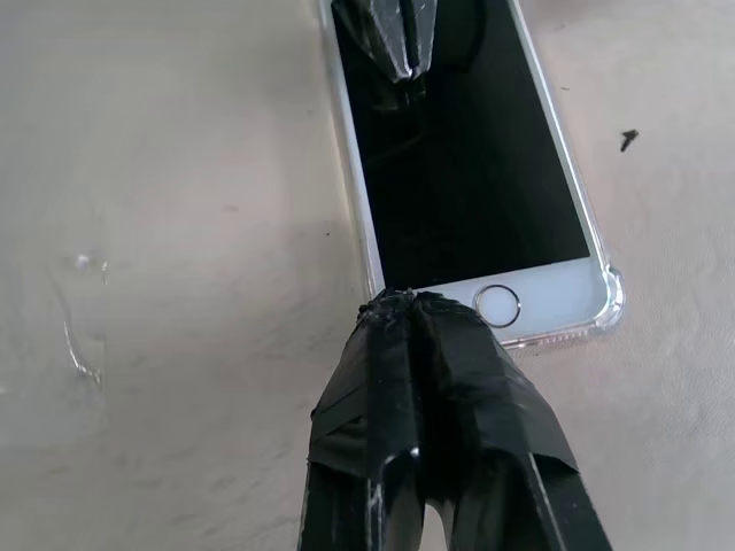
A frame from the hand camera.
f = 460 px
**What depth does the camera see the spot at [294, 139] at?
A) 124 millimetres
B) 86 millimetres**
A

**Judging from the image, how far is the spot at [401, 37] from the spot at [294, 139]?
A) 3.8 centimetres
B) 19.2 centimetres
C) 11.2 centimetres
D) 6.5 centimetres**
A

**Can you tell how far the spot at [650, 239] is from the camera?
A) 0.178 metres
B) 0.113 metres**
B

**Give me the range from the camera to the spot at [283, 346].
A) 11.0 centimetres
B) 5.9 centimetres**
A

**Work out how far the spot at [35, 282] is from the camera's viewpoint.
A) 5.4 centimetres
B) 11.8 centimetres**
B

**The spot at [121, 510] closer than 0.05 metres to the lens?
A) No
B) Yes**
A

